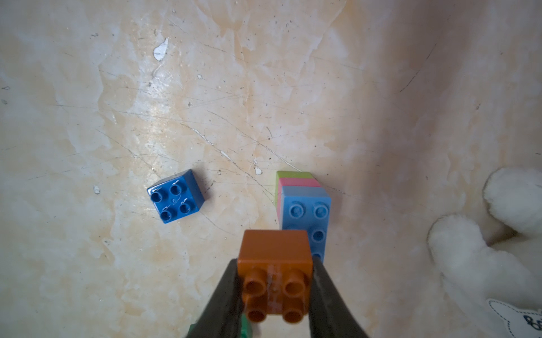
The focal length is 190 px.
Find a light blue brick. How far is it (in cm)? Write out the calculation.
Position in the image: (305, 203)
Opposite edges: (279, 219), (327, 224)
Apparent span = sqrt((327 - 279)^2 + (224 - 219)^2) = 48 px
Actual span ≈ 3.3 cm
Distance = focal length * actual span / apparent span = 190 * 3.3 / 48 = 13.1 cm
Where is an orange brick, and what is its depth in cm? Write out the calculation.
Position in the image: (275, 259)
Opposite edges: (239, 276), (311, 276)
Apparent span = 311 - 239 = 72 px
Actual span ≈ 3.2 cm
Distance = focal length * actual span / apparent span = 190 * 3.2 / 72 = 8.4 cm
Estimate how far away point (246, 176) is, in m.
0.179
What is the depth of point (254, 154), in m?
0.175
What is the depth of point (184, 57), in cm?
15.2
